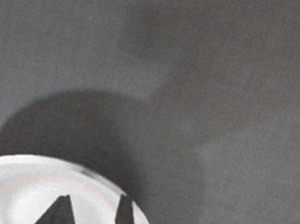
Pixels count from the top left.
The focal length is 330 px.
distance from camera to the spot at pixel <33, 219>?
0.172 m
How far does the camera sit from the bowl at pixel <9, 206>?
0.170 m
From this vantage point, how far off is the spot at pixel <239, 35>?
0.135 m
